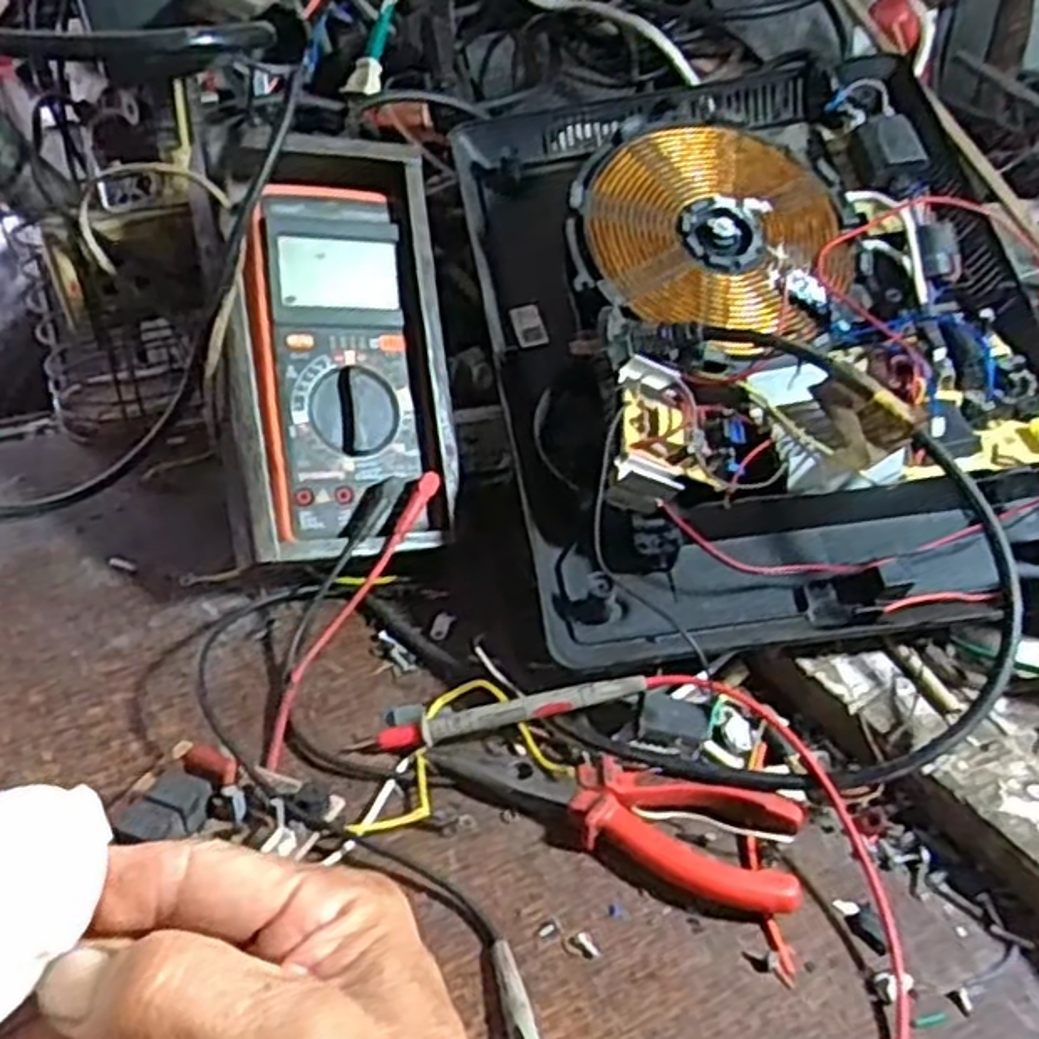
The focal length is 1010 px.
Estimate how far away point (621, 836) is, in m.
0.39
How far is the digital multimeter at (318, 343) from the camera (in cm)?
50.3
